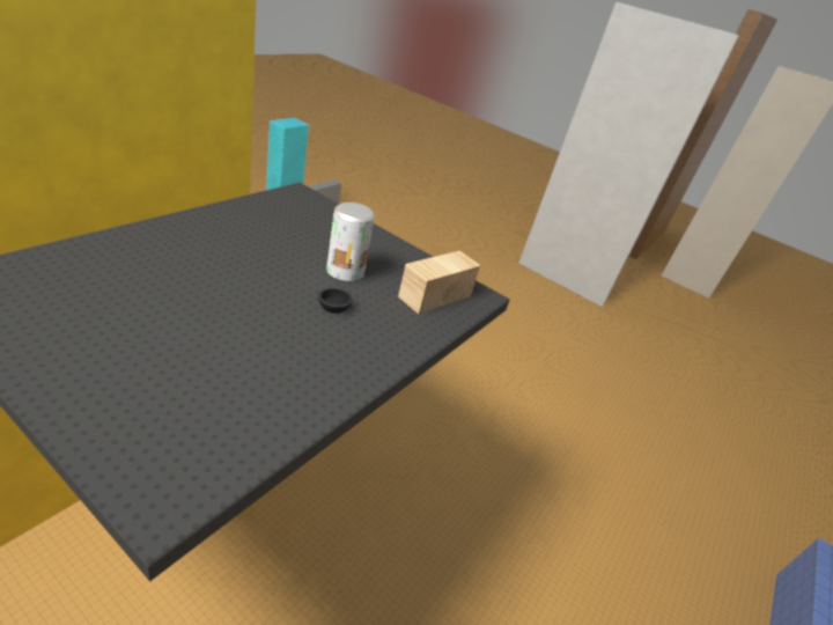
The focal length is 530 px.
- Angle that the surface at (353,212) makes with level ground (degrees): 1 deg
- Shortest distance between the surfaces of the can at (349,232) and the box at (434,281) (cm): 7.5 cm
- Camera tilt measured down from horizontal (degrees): 34 deg
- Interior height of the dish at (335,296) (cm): 1.4 cm
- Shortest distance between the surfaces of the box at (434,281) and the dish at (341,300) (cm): 9.3 cm
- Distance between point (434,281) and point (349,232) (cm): 15.9 cm
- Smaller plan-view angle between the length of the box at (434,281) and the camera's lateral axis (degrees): 41 deg
